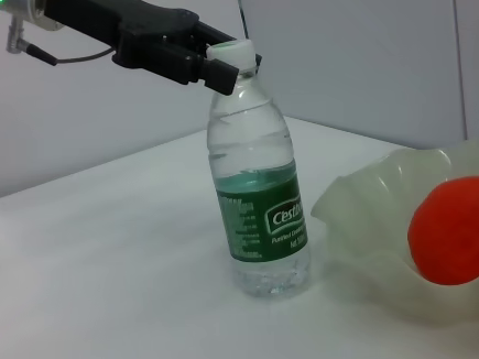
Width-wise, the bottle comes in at 6 centimetres.
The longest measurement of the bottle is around 18 centimetres.
